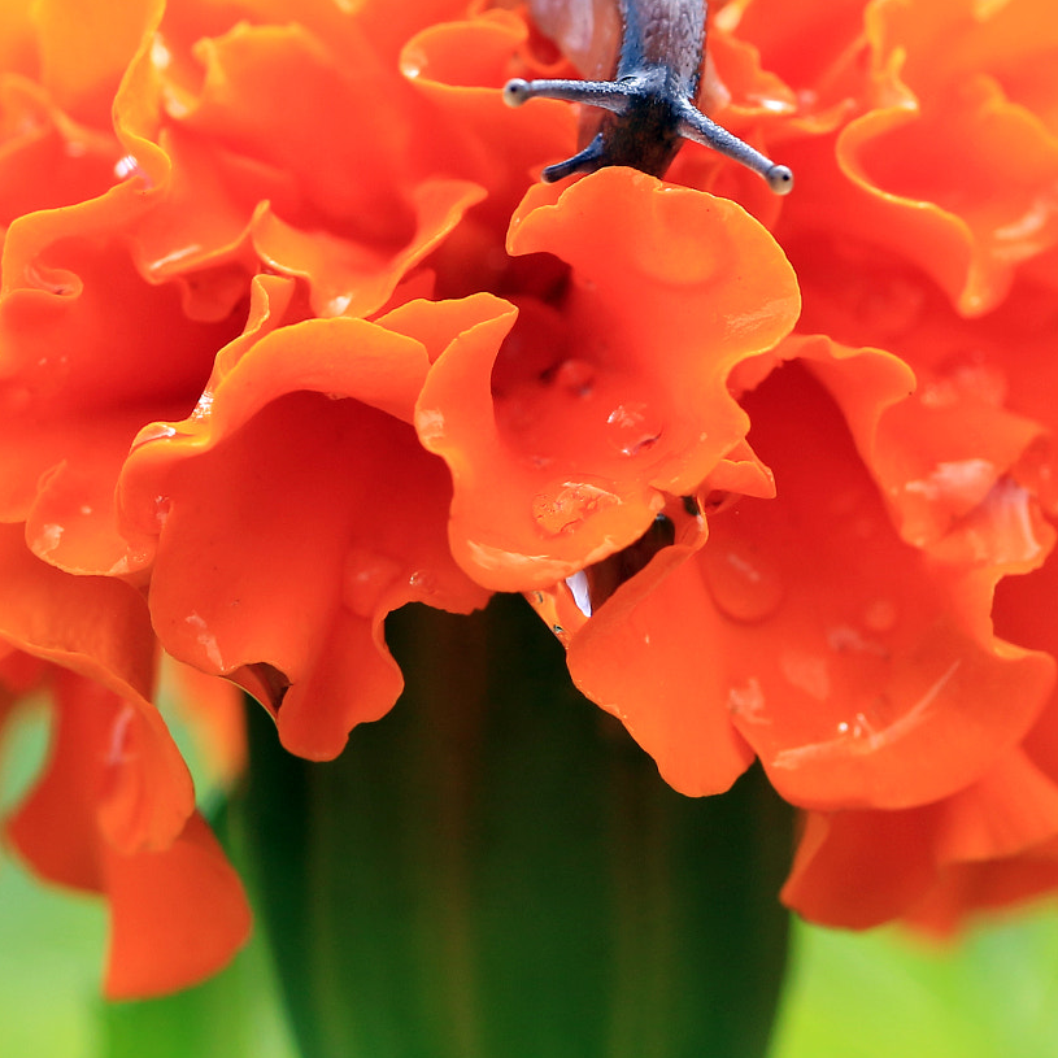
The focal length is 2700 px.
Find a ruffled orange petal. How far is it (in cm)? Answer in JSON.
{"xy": [819, 627], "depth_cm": 7.2}
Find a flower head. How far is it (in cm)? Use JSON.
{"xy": [543, 401], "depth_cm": 7.2}
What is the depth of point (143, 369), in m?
0.075
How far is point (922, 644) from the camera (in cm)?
7.1
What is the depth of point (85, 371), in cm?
7.3
